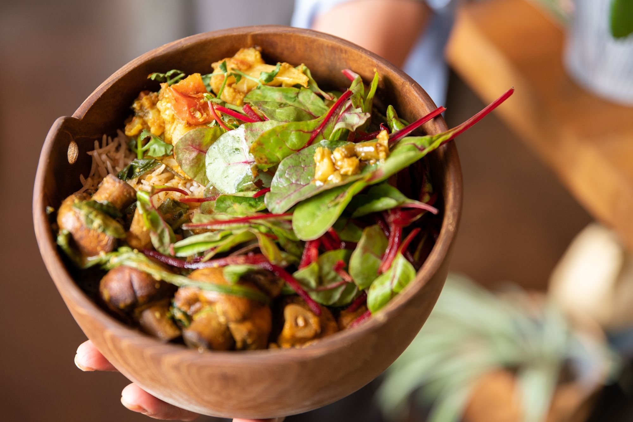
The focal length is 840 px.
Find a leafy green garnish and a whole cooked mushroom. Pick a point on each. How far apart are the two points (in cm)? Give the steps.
Leafy green garnish: pixel (177, 278), depth ≈ 34.4 cm
Whole cooked mushroom: pixel (222, 315), depth ≈ 33.4 cm
Offset across the image ≈ 2.4 cm
Depth offset = 34.4 - 33.4 = 1.0 cm
Total distance = sqrt(offset across the image^2 + depth offset^2) = sqrt(2.4^2 + 1.0^2) = 2.6 cm
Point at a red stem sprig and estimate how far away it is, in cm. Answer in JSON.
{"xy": [234, 221], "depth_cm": 35.0}
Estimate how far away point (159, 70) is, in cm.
41.7
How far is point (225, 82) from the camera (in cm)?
40.3
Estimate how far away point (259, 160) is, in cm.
37.0
